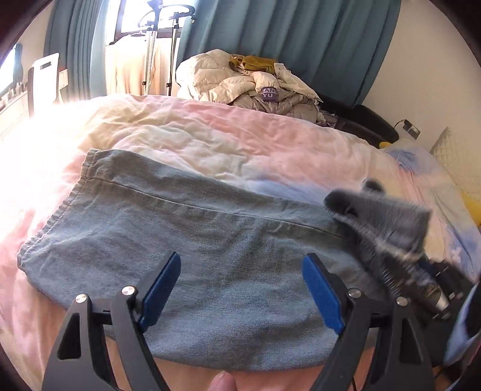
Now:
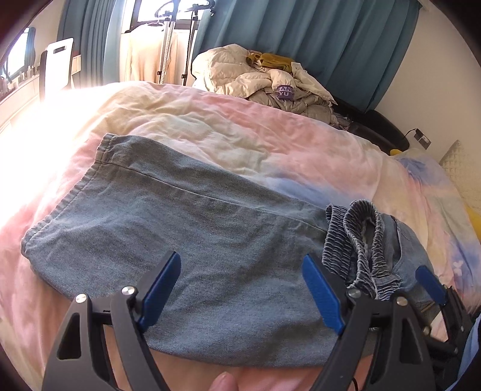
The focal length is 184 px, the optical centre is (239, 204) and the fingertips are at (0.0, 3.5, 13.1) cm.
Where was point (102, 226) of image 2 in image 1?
[88, 239]
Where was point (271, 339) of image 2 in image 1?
[252, 341]
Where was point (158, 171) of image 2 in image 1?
[139, 183]
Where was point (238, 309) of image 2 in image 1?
[219, 312]
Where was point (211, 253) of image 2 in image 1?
[190, 260]
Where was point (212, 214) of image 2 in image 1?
[191, 222]
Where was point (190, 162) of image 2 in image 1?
[169, 172]
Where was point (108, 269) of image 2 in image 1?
[95, 278]
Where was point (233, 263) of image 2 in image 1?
[212, 270]
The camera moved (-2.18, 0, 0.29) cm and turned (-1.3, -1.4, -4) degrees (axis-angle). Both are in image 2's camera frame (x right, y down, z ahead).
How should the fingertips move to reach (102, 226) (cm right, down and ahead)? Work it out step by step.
Match in image 1: (88, 239)
Lens distortion: too large to triangulate
Depth ≈ 14.8 cm
Right of the camera ≈ -13.9 cm
Down from the camera ≈ 2.3 cm
Offset = (right, down, depth) − fingertips = (-13.9, 2.3, 14.8) − (0.0, 3.5, 13.1) = (-13.9, -1.2, 1.7) cm
Between the fingers? no
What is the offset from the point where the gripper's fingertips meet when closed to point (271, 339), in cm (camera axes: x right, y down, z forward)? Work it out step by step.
Match in image 1: (252, 341)
Lens distortion: too large to triangulate
Depth ≈ 13.5 cm
Right of the camera ≈ 2.9 cm
Down from the camera ≈ 12.5 cm
Offset = (right, down, depth) − fingertips = (2.9, 12.5, 13.5) − (0.0, 3.5, 13.1) = (2.9, 9.0, 0.4) cm
Between the fingers? no
